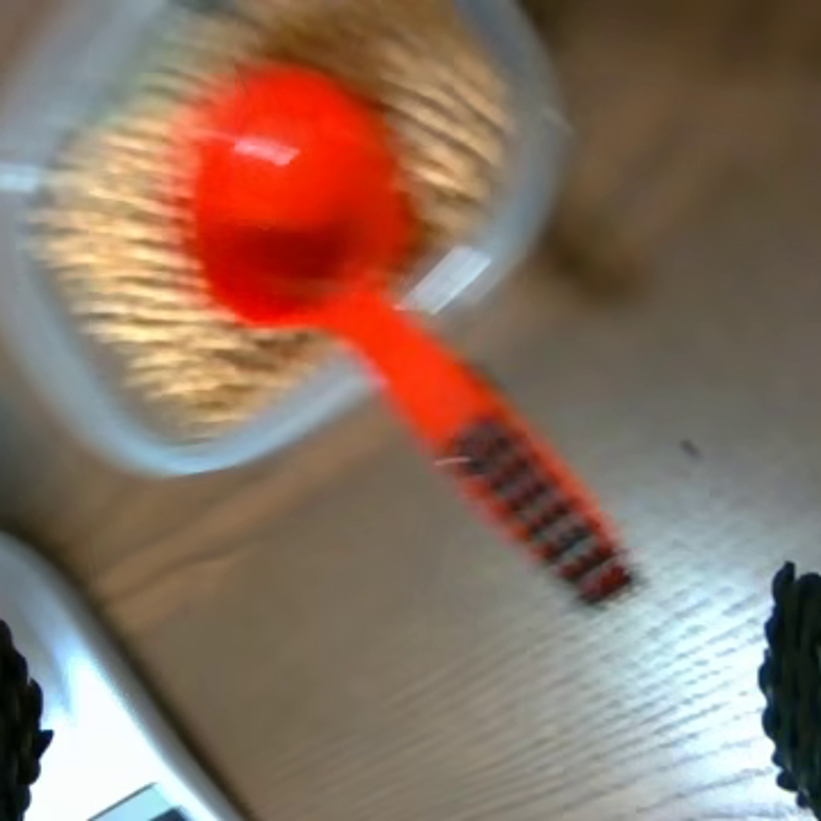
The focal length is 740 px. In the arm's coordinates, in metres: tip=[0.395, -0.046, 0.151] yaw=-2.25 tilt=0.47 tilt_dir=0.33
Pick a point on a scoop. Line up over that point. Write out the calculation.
Scoop: pixel (313, 217)
Going straight down, the gripper lands at: (516, 502)
Error right in the image ≈ -0.063 m
Error up in the image ≈ 0.065 m
Image right, in the arm's axes = (cos(yaw), sin(yaw)) = (cos(-2.25), sin(-2.25)) = (-0.628, -0.778)
Image up, in the arm's axes = (-sin(yaw), cos(yaw)) = (0.778, -0.628)
Move = error right × image right + error up × image up = -0.063 × (-0.628, -0.778) + 0.065 × (0.778, -0.628) = (0.090, 0.008) m
New position = tip + move = (0.395, -0.046) + (0.090, 0.008) = (0.485, -0.038) m
Distance to move = √(0.090² + 0.008²) = 0.090 m
Lined up already (within 0.02 m)? 0.090 ≥ 0.02, so no
